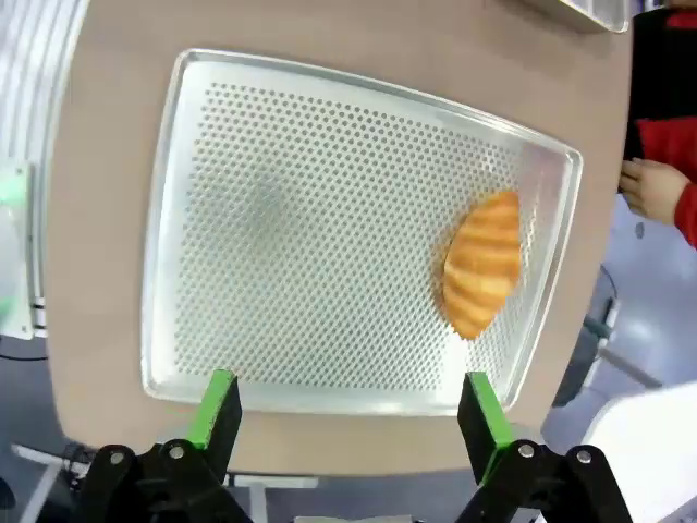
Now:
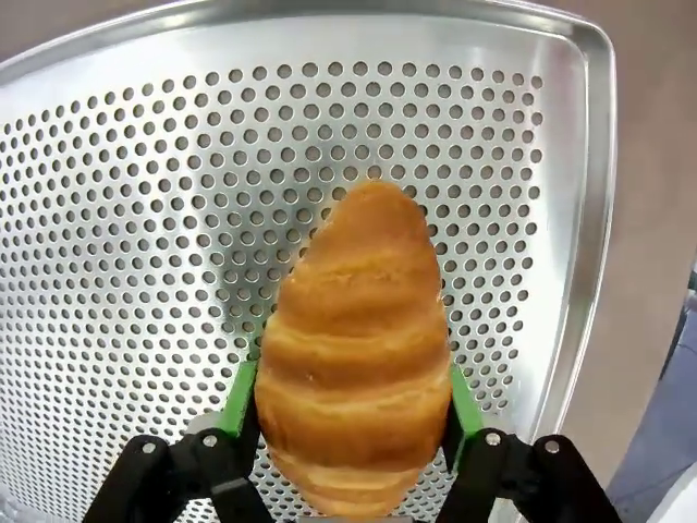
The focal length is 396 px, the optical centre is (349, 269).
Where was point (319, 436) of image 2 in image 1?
[500, 261]
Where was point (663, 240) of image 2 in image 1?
[590, 239]
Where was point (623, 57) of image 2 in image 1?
[585, 164]
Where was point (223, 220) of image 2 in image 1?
[456, 190]
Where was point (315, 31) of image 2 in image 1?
[499, 135]
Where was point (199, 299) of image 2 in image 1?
[436, 218]
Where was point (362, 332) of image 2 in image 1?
[512, 231]
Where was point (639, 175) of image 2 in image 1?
[583, 210]
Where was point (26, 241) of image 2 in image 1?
[358, 169]
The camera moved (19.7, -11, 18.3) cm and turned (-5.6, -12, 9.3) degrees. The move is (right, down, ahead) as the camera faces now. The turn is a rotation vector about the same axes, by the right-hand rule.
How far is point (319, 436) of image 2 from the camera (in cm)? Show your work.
In image 1: (500, 261)
Lens distortion: too large to triangulate
Estimated depth ≈ 10.3 cm
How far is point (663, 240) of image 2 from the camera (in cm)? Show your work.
In image 1: (590, 239)
Lens distortion: too large to triangulate
Estimated depth ≈ 14.8 cm
